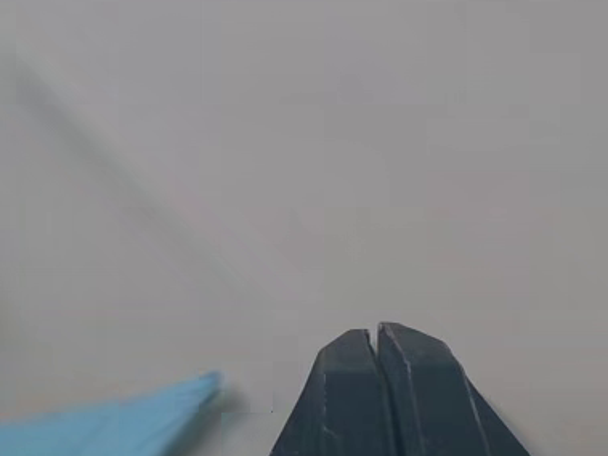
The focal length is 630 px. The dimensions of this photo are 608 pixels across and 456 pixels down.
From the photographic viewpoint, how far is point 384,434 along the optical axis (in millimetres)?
66

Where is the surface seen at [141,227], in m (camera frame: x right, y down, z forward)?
(-0.036, 0.000, 0.139)

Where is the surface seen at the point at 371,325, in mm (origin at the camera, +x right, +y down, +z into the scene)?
(12, 17, 109)

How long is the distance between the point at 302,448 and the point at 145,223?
0.278ft

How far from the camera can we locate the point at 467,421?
0.068 m

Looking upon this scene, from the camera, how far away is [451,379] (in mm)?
73

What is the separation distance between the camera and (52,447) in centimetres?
10.2

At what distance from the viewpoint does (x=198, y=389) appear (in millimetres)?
106

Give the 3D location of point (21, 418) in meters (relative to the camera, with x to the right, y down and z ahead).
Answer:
(-0.049, 0.033, 0.107)

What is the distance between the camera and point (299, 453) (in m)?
0.066

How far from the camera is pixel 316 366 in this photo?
0.081m

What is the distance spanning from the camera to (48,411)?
0.107 meters

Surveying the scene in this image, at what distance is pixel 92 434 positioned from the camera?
102 mm
